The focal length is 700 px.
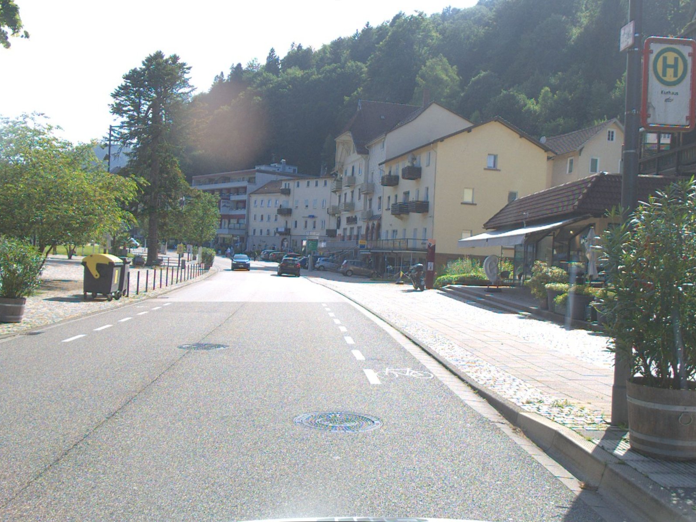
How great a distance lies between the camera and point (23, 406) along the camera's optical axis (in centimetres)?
708

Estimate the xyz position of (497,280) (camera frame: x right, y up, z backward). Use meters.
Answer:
(7.97, -0.99, -37.61)

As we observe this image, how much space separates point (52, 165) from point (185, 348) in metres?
14.4

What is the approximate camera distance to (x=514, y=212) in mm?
33944

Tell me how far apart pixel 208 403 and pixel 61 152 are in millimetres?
23618

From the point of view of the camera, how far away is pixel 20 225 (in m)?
25.3

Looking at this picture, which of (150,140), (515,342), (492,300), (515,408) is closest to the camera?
(515,408)

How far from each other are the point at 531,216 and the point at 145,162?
4023cm

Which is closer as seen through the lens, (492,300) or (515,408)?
(515,408)

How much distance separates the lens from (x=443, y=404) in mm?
7534

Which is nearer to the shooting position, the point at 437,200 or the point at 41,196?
the point at 41,196

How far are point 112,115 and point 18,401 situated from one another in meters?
54.8

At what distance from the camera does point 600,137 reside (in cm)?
7181

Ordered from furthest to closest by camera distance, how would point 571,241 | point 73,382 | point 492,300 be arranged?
1. point 571,241
2. point 492,300
3. point 73,382

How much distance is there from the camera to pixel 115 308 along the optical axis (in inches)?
825

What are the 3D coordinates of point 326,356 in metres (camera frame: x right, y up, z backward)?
(-0.33, -1.43, -11.06)

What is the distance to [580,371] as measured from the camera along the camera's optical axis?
1000cm

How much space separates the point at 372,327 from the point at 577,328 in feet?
16.6

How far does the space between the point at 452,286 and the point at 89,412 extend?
29585 mm

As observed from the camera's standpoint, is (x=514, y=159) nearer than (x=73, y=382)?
No

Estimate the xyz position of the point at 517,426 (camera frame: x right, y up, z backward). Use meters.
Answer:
(1.62, -1.51, -6.76)

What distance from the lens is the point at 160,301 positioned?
24.6 metres

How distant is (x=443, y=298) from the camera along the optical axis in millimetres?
29570
